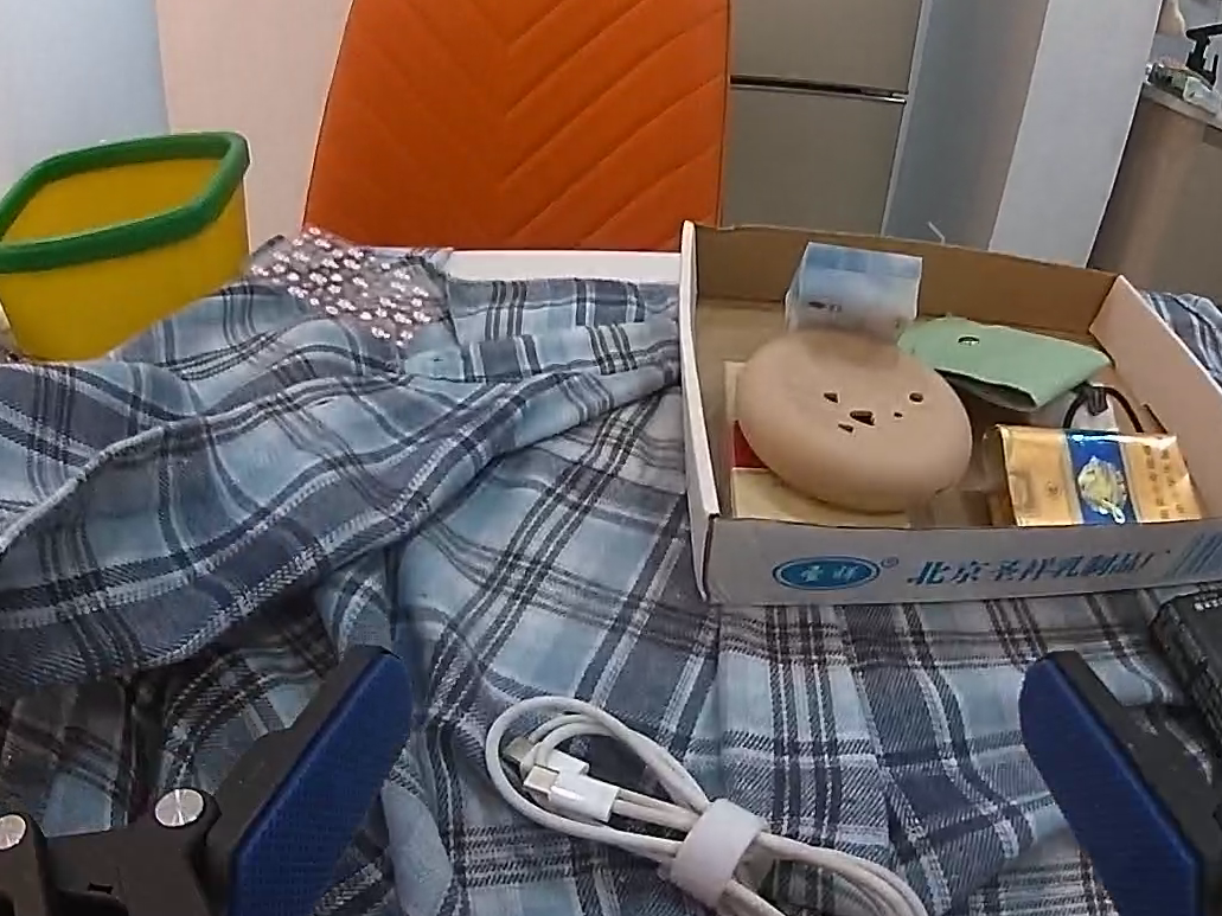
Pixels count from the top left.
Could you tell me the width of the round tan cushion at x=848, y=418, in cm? 8
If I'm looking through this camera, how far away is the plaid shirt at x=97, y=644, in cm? 11
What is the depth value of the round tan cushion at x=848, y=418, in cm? 23
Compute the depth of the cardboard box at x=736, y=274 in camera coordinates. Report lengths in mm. 339
